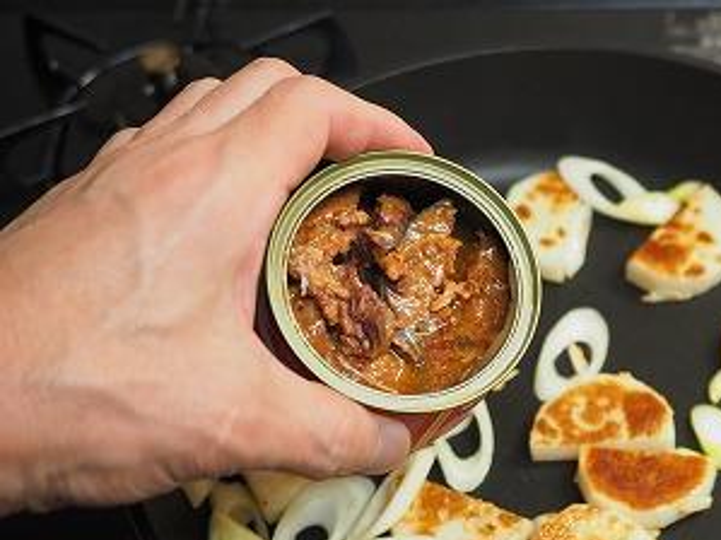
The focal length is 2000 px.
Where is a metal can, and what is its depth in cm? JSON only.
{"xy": [425, 182], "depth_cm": 56.7}
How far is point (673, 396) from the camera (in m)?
0.67
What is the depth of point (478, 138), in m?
0.73
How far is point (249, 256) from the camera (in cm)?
53.0
